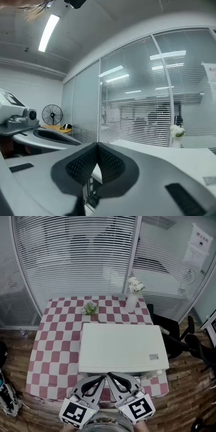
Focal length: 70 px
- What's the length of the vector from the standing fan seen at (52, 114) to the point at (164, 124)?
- 10.1 ft.
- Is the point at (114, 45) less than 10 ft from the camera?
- Yes.
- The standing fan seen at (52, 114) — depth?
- 7.2 ft.
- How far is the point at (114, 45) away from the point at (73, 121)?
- 6.7 ft.
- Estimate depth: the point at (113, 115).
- 3.7 ft.
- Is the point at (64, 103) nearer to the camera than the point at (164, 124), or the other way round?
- The point at (164, 124).
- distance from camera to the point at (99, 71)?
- 4.6 ft.
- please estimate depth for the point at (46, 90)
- 7.4 ft.
